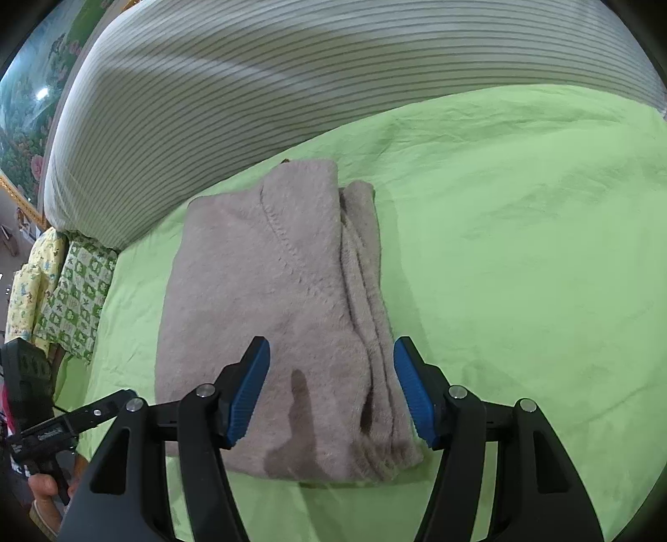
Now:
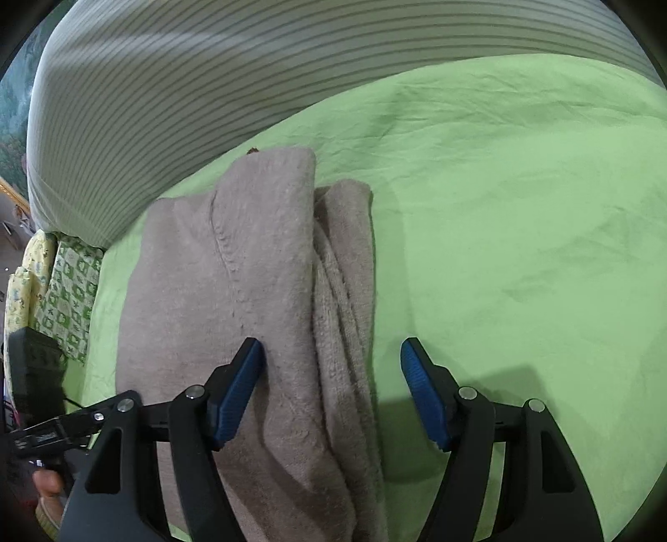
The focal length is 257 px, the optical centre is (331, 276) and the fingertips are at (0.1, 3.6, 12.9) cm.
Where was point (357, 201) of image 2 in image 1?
[366, 194]
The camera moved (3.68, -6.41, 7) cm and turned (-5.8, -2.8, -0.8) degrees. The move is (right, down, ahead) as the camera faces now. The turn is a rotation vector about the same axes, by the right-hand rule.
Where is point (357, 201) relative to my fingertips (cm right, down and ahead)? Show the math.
Same point in image 1: (366, 194)
Lens distortion: too large to triangulate
Depth by eye ≈ 15.5 cm
Right of the camera = (x − centre x) × depth ÷ focal length = (357 − 331) × 15.5 ÷ 257 = 1.6 cm
Down from the camera = (y − centre y) × depth ÷ focal length = (201 − 276) × 15.5 ÷ 257 = -4.5 cm
From the fingertips = (right, down, depth) − fingertips = (1.6, -4.5, 15.5) − (0.1, 3.6, 12.9) = (1.5, -8.1, 2.6) cm
Between the fingers? no
